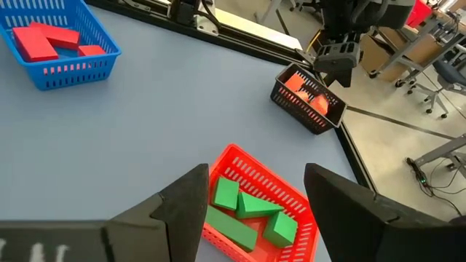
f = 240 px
If the orange-red block at (86,50) must end up exactly halfway across the photo, which way does it travel, left or right?

right

Poking the red block at (34,46) so it moves away from the image's vertical centre line: right or left side?

right

Suppose the red block at (34,46) gets nudged to the right in the picture; would it end up more centred?

yes

